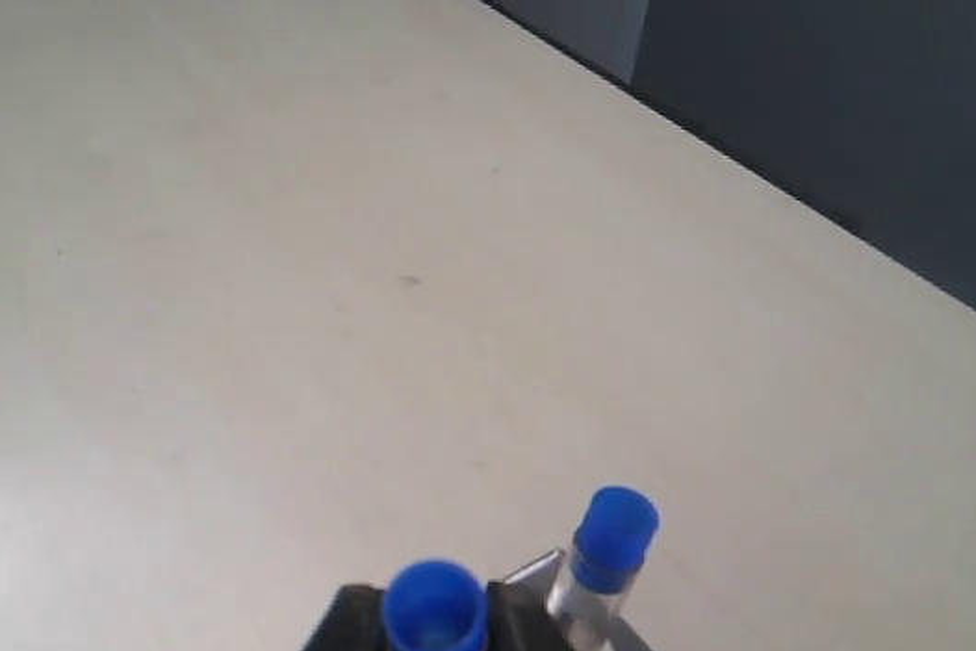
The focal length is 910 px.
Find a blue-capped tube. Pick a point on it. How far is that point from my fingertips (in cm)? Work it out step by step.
Where the fingertips would meet: at (436, 649), depth ≈ 12.0 cm
Blue-capped tube: at (618, 527), depth ≈ 14.9 cm
Ahead = object depth - fingertip depth = 14.9 - 12.0 = 2.9 cm
Right of the fingertips ≈ 2.9 cm
Down from the fingertips ≈ -1.2 cm
Straight-line distance = √(ahead² + right² + down²) = √(2.9² + 2.9² + (-1.2)²) = 4.3 cm
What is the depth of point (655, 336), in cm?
36.5
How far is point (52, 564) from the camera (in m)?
0.273
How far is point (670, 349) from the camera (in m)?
0.360
